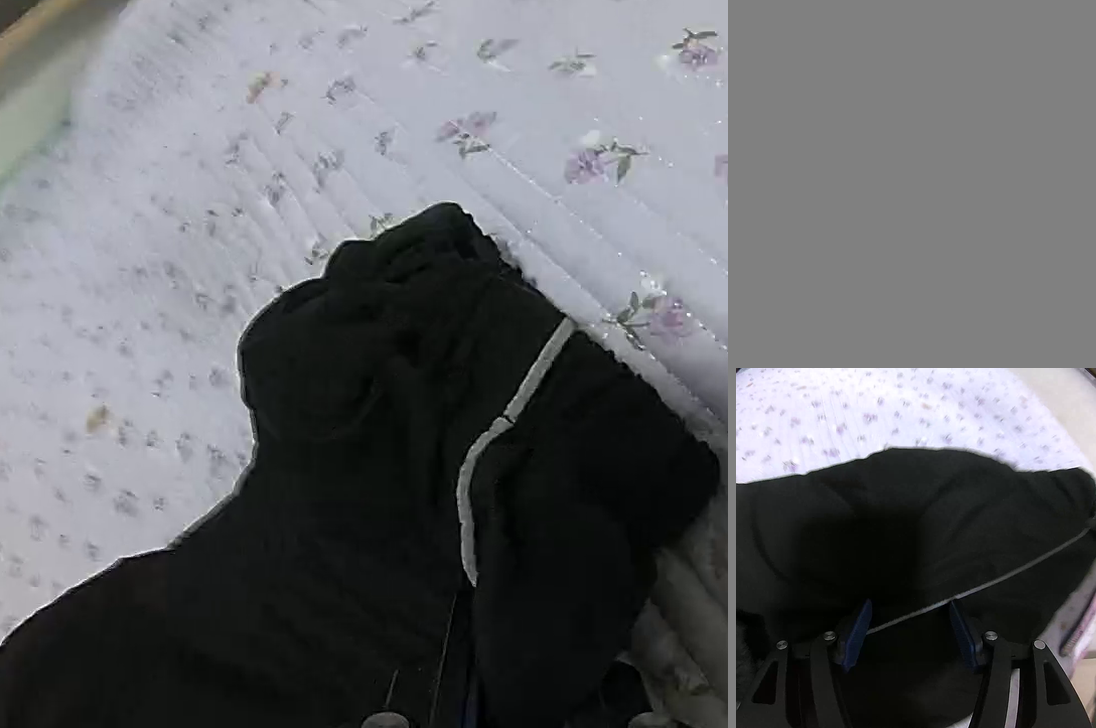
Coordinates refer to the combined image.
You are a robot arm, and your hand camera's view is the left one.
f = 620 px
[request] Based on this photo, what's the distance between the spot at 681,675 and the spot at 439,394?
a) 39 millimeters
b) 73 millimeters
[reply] b
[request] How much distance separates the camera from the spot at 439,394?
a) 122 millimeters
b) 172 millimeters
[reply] a
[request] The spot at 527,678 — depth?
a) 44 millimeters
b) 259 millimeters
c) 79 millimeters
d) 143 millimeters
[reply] c
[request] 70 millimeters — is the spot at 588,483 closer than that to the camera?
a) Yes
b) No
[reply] b
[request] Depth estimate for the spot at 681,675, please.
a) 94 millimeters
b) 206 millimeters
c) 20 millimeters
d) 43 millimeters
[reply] a
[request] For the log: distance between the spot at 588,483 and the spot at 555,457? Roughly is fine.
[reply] 7 millimeters
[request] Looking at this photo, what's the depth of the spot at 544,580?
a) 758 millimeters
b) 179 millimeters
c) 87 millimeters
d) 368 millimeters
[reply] c
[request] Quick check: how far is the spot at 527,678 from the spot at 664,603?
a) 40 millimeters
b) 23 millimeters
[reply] a
